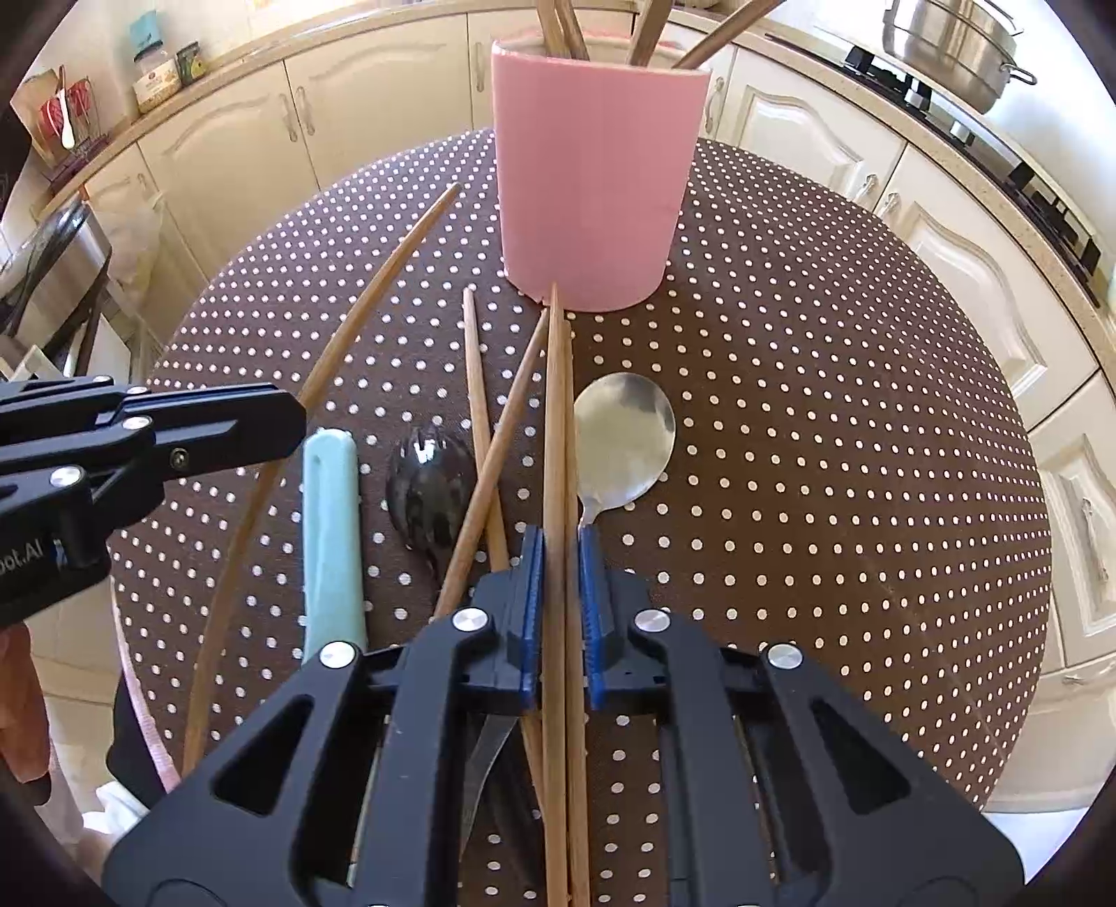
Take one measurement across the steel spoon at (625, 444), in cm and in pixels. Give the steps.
Real size: about 4.4 cm
Endpoints: (622, 372), (628, 503)
Size in pixels = sqrt((628 - 622)^2 + (503 - 372)^2) = 131 px
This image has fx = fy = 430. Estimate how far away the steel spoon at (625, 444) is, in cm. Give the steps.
Depth = focal length * real size / size in pixels = 430 * 4.4 / 131 = 14.4 cm
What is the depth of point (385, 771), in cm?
3.9
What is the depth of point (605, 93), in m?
0.096
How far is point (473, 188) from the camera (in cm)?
22.9
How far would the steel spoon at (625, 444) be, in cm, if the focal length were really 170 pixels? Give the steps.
Depth = focal length * real size / size in pixels = 170 * 4.4 / 131 = 5.7 cm
